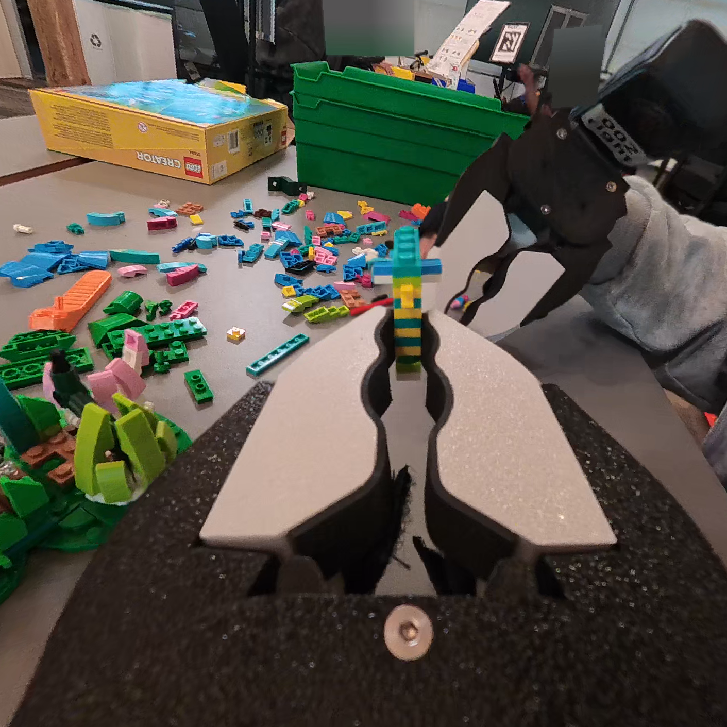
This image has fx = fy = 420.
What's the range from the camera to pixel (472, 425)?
3.3 inches

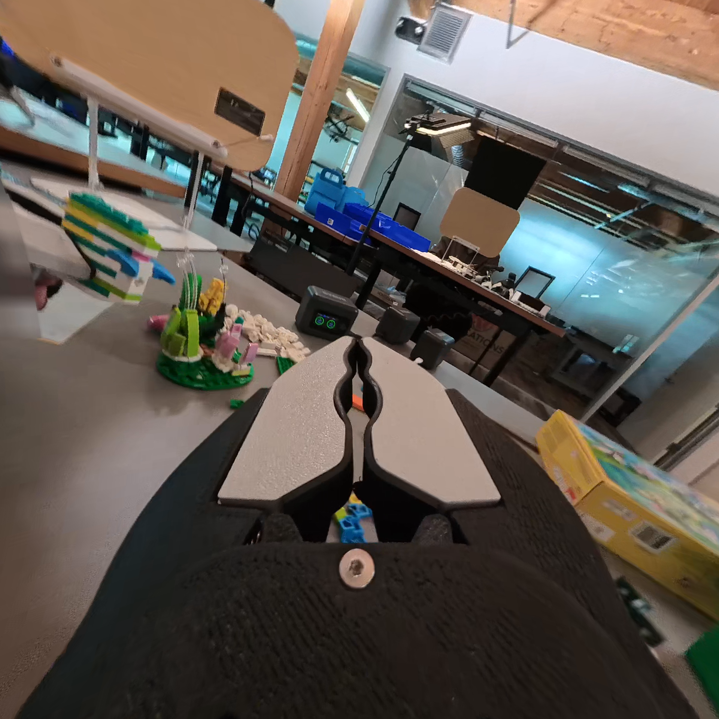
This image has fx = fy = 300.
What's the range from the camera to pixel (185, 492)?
2.6 inches

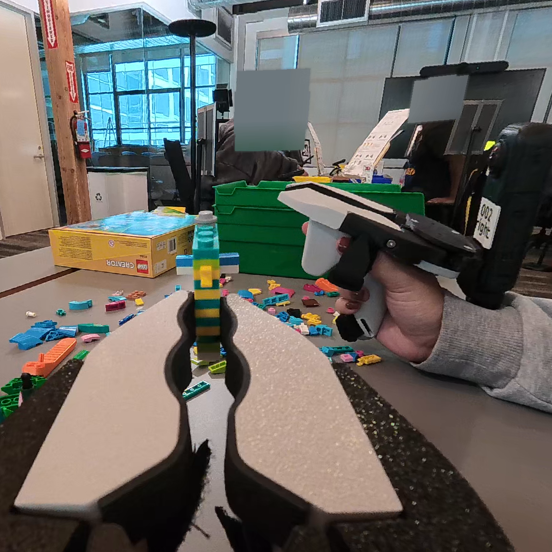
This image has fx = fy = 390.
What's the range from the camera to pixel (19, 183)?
169.0 inches

